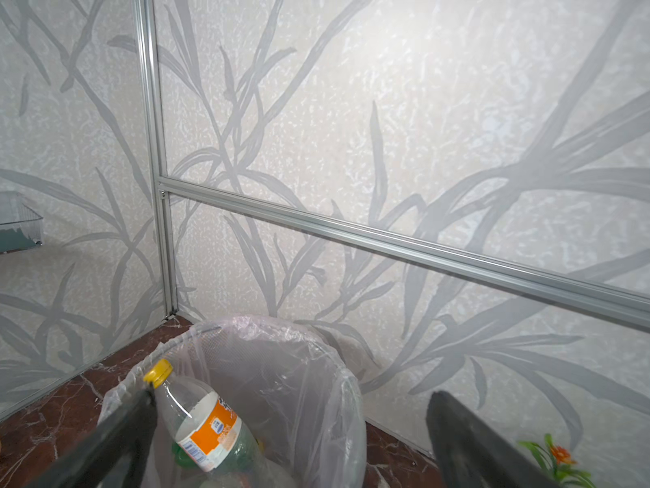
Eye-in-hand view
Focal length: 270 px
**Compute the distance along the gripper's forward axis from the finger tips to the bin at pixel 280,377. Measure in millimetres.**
The bin at pixel 280,377: 224 millimetres.

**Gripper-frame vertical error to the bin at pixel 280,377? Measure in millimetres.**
Shift 262 millimetres down.

